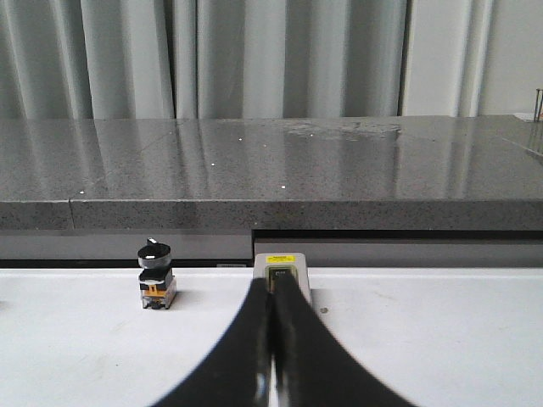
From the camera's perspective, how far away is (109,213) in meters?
0.520

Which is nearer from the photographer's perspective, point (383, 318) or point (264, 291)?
point (264, 291)

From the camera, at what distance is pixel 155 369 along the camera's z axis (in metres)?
0.378

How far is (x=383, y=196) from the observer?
0.515 metres

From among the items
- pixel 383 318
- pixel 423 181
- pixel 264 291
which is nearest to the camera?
pixel 264 291

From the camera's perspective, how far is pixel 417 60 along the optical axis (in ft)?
3.449

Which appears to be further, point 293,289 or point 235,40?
point 235,40

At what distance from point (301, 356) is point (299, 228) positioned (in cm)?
44.1

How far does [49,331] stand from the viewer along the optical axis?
16.84 inches

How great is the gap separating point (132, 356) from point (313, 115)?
2.902ft

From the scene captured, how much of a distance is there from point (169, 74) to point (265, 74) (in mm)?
248

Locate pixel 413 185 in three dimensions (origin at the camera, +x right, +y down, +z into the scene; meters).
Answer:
(0.191, -0.011, 0.553)

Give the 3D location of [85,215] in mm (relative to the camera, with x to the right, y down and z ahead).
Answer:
(-228, 28, 522)

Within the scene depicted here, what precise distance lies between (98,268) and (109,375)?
216mm

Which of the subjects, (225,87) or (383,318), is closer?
(383,318)

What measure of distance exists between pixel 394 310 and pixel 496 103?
0.840 metres

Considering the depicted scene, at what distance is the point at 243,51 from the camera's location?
43.40 inches

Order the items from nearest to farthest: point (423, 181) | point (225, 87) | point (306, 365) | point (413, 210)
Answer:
point (306, 365) → point (413, 210) → point (423, 181) → point (225, 87)

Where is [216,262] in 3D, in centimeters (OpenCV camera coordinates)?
(-6.9, 9.2, 55.7)

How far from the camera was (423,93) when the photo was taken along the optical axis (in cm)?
107.8

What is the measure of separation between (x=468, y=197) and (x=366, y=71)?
0.683 metres

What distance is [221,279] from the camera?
521 millimetres

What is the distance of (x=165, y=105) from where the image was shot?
3.626ft
